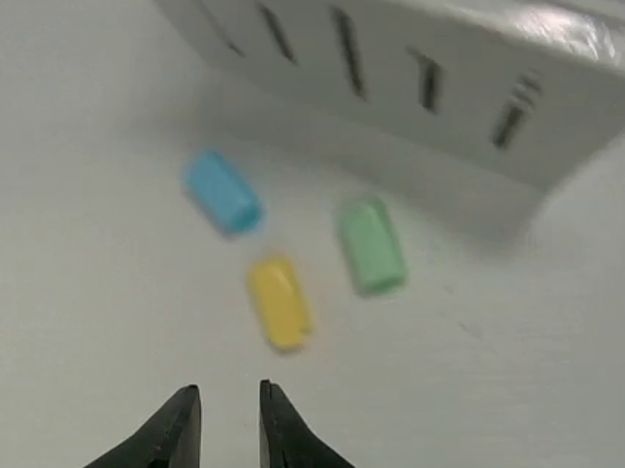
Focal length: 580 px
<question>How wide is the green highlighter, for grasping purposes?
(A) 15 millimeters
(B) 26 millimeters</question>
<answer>B</answer>
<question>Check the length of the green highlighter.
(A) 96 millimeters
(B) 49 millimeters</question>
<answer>B</answer>
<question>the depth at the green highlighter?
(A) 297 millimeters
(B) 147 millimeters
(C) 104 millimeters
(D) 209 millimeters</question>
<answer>A</answer>
